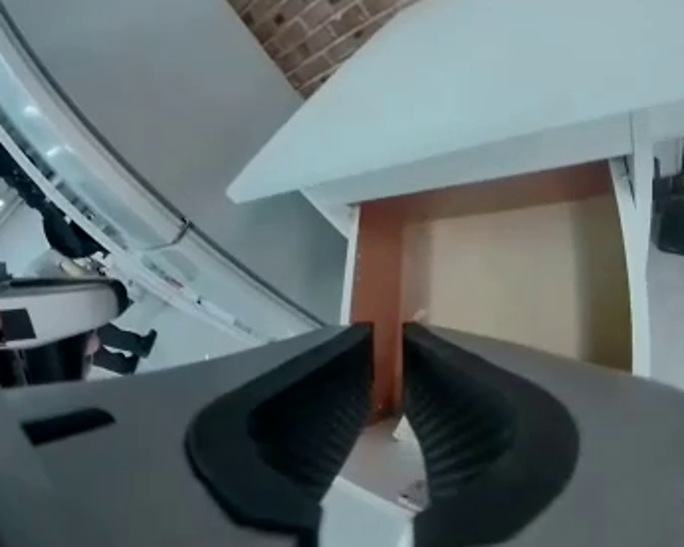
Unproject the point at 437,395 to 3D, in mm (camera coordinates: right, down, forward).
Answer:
(30, 41, 97)

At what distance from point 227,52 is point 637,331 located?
0.89m

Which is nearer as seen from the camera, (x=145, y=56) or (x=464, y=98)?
(x=464, y=98)

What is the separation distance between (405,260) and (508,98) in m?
0.31

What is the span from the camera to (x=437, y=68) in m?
0.18

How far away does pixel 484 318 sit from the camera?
13.04 inches

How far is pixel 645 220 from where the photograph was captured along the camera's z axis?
0.15m

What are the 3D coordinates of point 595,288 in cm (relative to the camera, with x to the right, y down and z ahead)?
(25.0, 3.2, 24.5)

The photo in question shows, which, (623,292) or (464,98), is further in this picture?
(623,292)

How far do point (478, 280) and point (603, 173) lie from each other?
184mm

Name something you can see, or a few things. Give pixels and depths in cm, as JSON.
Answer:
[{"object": "drawer", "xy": [512, 266], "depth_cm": 31.2}]

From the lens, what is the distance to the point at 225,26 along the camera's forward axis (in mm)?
573

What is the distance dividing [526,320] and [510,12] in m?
0.31

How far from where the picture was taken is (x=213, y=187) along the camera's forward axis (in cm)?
62.0

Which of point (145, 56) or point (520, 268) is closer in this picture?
point (520, 268)

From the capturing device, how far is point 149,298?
295.1 cm

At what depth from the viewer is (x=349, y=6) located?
0.52 meters

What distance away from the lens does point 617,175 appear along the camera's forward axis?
16.1 centimetres
